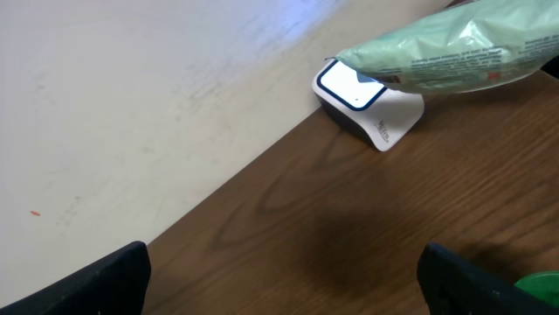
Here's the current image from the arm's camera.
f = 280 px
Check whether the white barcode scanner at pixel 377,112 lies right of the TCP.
yes
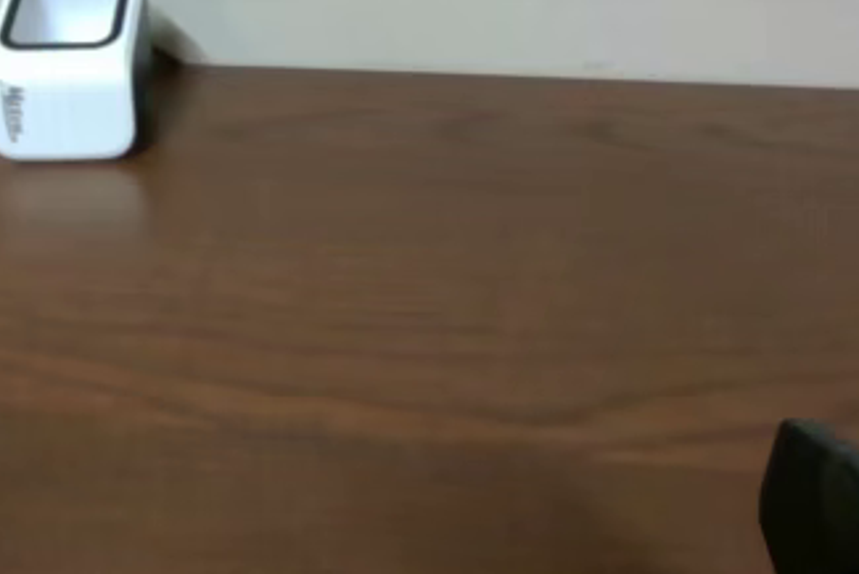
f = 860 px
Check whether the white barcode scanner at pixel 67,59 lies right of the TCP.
no
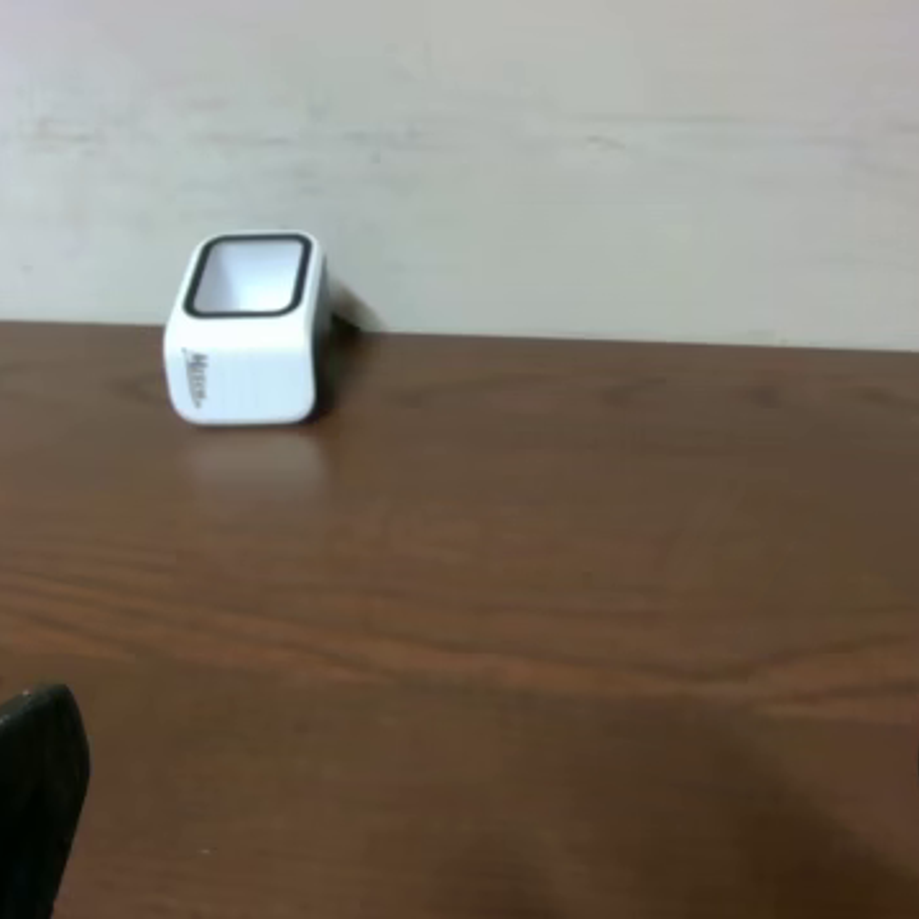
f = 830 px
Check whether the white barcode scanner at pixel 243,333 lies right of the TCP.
no
